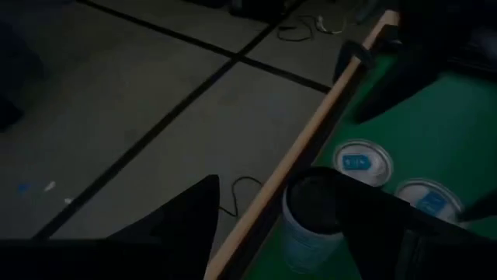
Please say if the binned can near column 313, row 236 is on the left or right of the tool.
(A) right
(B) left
A
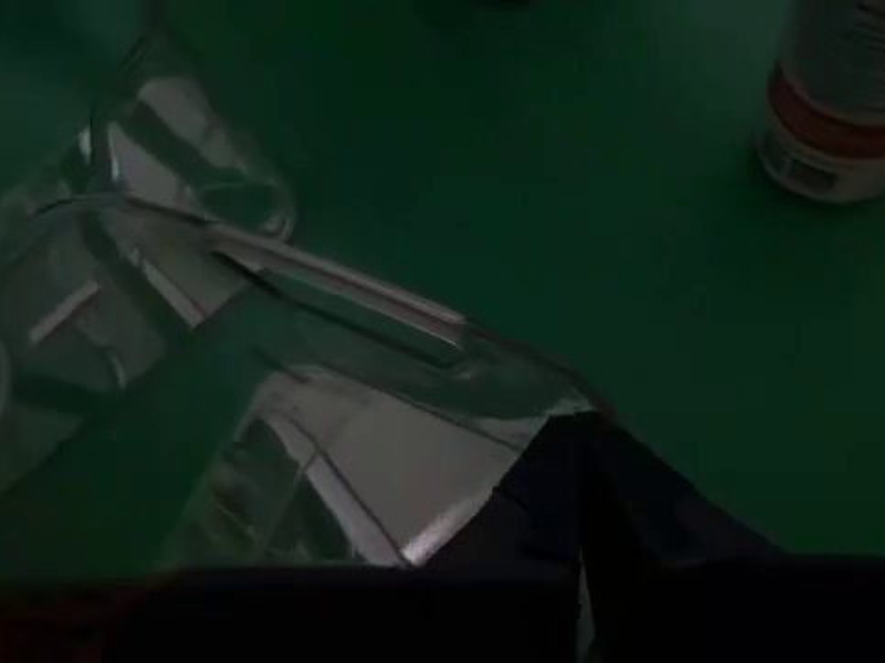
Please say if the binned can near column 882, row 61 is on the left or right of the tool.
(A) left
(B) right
B
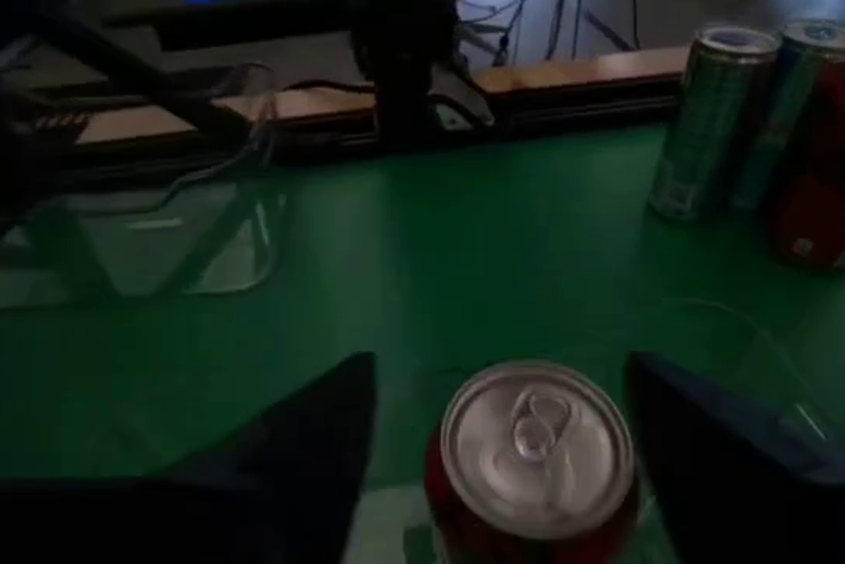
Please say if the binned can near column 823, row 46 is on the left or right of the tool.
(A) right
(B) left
A
